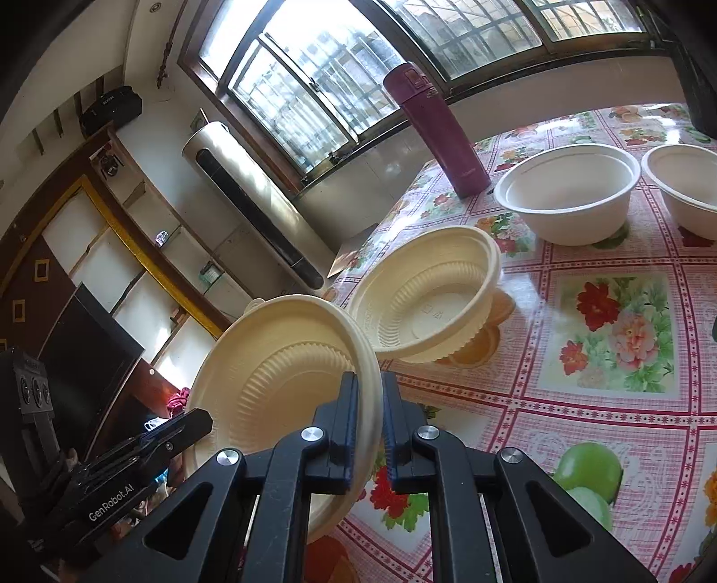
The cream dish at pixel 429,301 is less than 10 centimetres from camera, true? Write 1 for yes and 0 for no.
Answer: 0
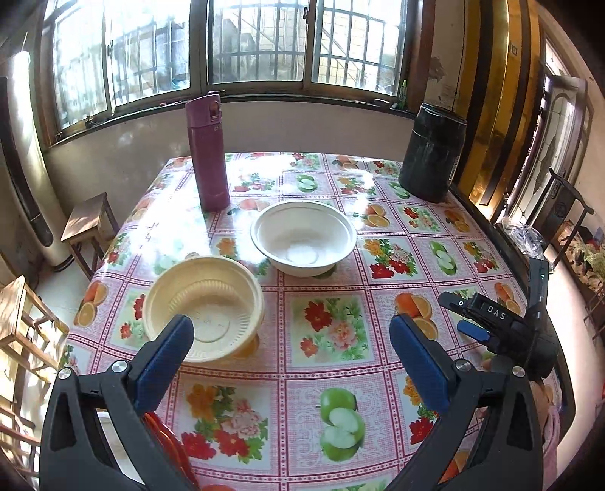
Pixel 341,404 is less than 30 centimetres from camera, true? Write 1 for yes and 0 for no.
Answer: 1
